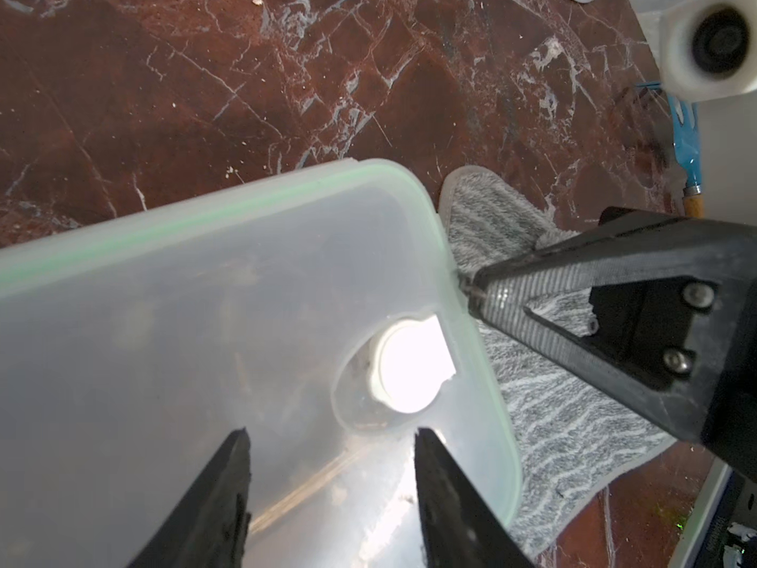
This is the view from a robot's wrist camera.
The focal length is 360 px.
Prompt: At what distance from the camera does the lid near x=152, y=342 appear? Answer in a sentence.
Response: The lid near x=152, y=342 sits about 15.8cm away.

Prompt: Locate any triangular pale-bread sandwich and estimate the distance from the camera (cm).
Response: I don't see any triangular pale-bread sandwich in this image.

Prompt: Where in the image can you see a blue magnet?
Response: I can't tell, because I don't see any blue magnet.

